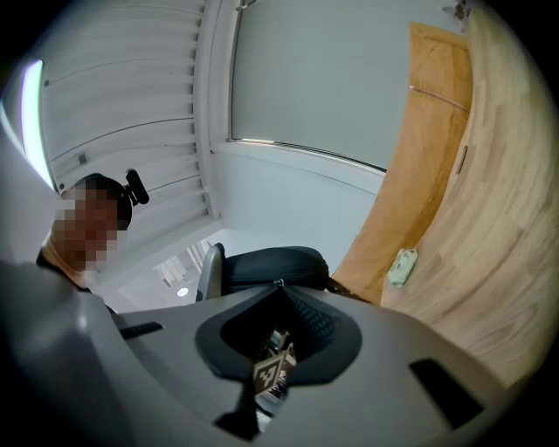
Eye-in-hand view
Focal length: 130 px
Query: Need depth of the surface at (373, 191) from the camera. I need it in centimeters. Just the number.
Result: 56.9
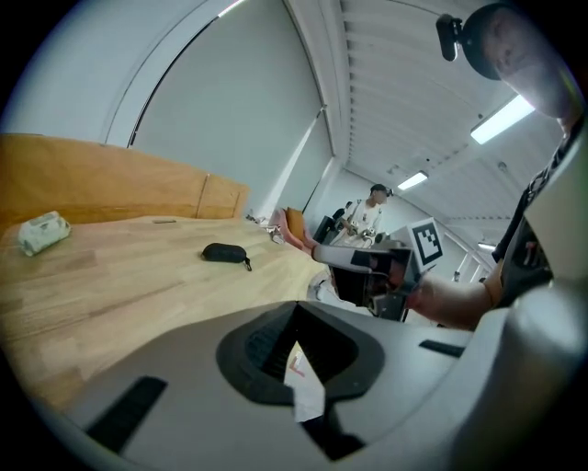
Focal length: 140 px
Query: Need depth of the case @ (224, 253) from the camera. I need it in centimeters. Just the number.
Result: 46.3
